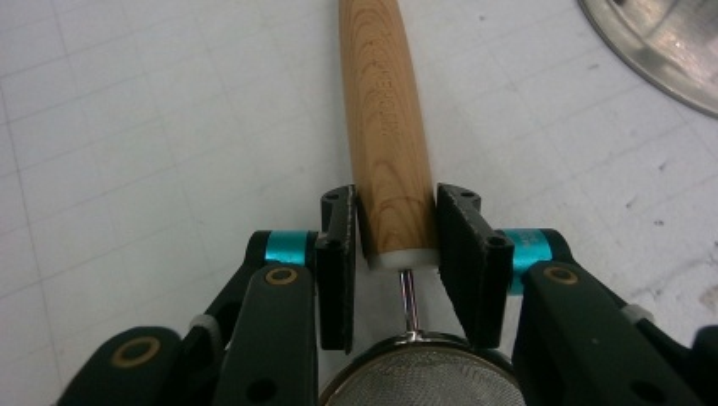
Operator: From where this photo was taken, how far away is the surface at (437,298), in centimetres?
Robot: 9.7
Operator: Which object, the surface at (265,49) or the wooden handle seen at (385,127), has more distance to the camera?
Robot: surface at (265,49)
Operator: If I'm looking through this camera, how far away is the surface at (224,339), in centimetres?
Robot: 6.8
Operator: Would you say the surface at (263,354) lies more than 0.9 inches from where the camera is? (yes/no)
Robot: yes
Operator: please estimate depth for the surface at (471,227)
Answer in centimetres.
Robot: 7.5
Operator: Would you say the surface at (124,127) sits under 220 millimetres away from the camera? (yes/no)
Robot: yes
